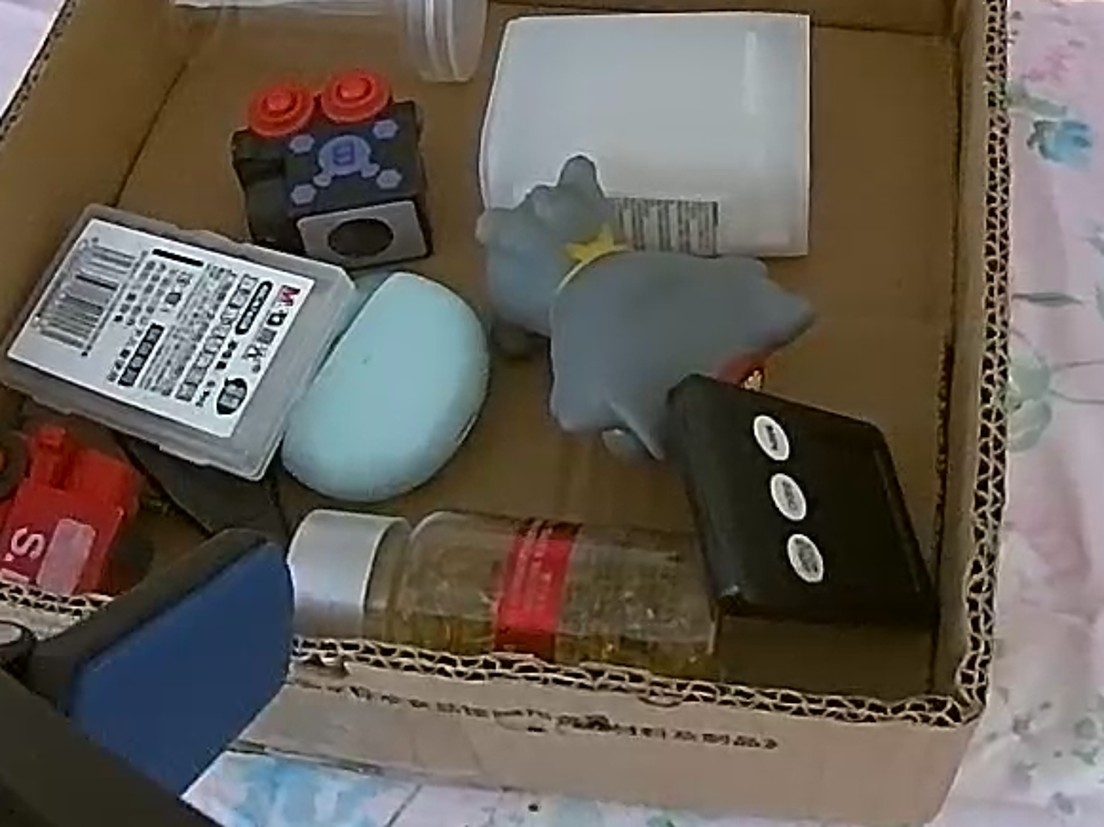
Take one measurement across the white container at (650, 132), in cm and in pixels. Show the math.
Real size ≈ 8.3 cm
Edges: (481, 134), (810, 134)
Size in pixels = 810 - 481 = 329 px
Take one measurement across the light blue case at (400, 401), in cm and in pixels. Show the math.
Real size ≈ 3.9 cm
Edges: (323, 358), (466, 437)
Size in pixels = sqrt((466 - 323)^2 + (437 - 358)^2) = 163 px
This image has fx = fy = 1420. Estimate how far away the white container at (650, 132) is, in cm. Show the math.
Depth = focal length * real size / size in pixels = 1420 * 8.3 / 329 = 35.8 cm
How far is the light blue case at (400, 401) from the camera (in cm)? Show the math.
Depth = focal length * real size / size in pixels = 1420 * 3.9 / 163 = 34.0 cm
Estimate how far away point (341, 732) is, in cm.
27.5
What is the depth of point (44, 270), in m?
0.338
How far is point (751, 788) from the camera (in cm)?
27.2
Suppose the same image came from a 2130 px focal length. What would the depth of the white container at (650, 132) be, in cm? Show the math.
Depth = focal length * real size / size in pixels = 2130 * 8.3 / 329 = 53.7 cm
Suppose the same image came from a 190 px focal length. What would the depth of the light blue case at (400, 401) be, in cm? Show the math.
Depth = focal length * real size / size in pixels = 190 * 3.9 / 163 = 4.5 cm
